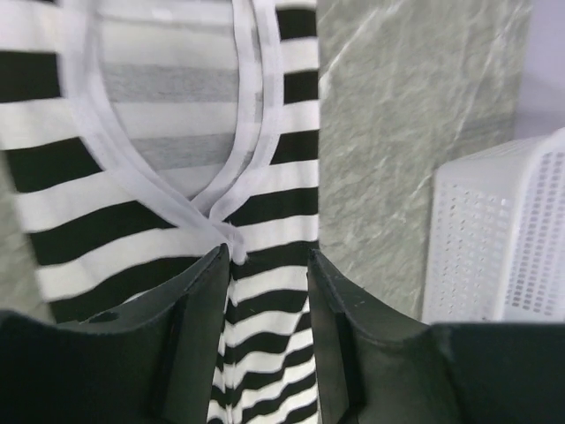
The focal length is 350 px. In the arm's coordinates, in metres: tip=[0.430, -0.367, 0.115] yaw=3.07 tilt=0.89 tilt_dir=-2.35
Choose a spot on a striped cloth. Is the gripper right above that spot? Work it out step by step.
Striped cloth: pixel (104, 247)
Where the gripper would land: (182, 214)
Gap right in the picture ≈ -0.047 m
Gap up in the picture ≈ -0.013 m
Picture right, in the arm's axes = (cos(yaw), sin(yaw)) = (cos(3.07), sin(3.07)) = (-0.997, 0.072)
Picture up, in the arm's axes = (-sin(yaw), cos(yaw)) = (-0.072, -0.997)
Move = gap right * picture right + gap up * picture up = -0.047 * (-0.997, 0.072) + (-0.013) * (-0.072, -0.997) = (0.048, 0.010) m
Goal = tip + move = (0.430, -0.367) + (0.048, 0.010) = (0.478, -0.357) m
Distance to move = sqrt(0.048^2 + 0.010^2) = 0.049 m
Lined up (within 0.02 m)? 0.049 >= 0.02, so no
